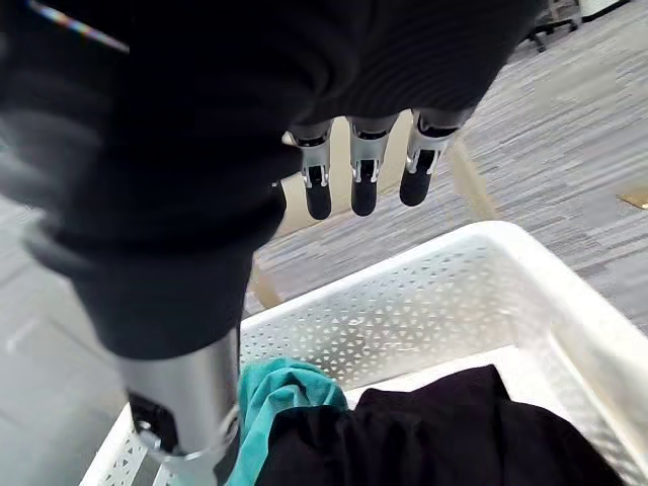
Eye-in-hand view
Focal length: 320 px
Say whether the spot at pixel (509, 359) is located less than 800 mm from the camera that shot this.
Yes.
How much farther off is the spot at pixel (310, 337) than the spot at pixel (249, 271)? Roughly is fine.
Approximately 308 mm.
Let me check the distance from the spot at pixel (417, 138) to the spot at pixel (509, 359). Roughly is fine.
Approximately 301 mm.
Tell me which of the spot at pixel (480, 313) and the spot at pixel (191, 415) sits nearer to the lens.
The spot at pixel (191, 415).
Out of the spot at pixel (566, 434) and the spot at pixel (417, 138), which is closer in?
The spot at pixel (417, 138).
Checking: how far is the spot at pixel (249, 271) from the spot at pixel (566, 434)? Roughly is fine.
Approximately 228 mm.
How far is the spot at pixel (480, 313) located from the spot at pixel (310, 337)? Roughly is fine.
Approximately 189 mm.
